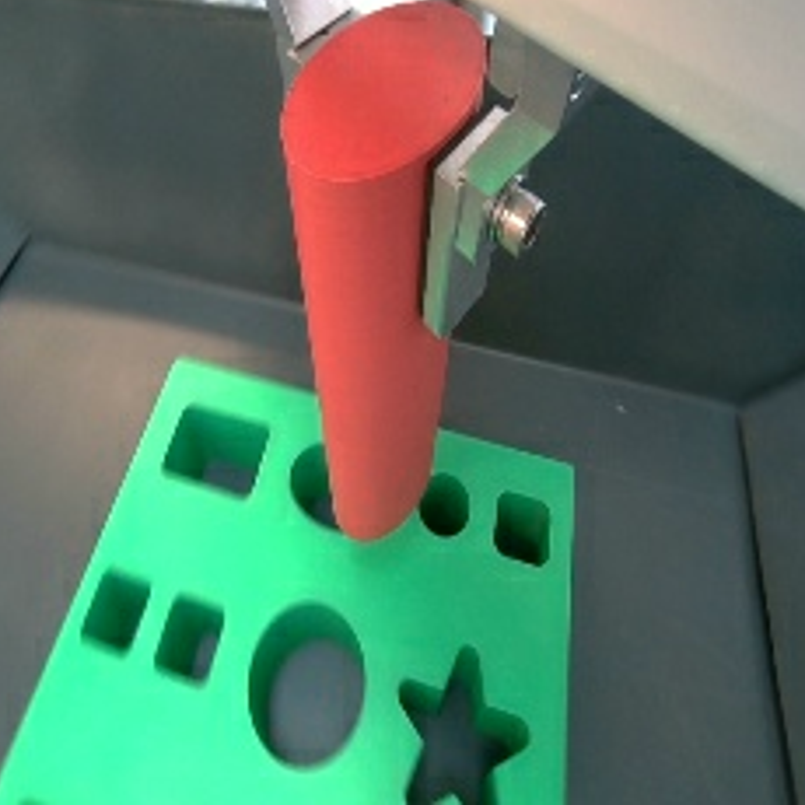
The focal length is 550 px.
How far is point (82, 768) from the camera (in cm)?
23.2
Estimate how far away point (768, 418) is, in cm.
33.2
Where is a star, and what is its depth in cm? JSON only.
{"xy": [467, 740], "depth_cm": 27.2}
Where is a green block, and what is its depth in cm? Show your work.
Pixel: (134, 701)
Edge pixels: (81, 582), (568, 597)
Apparent size = sqrt((568 - 81)**2 + (597 - 582)**2) = 487 px
Actual size ~ 23.6 cm
Distance = focal length * actual size / apparent size = 550 * 23.6 / 487 = 26.7 cm
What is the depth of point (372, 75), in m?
0.117
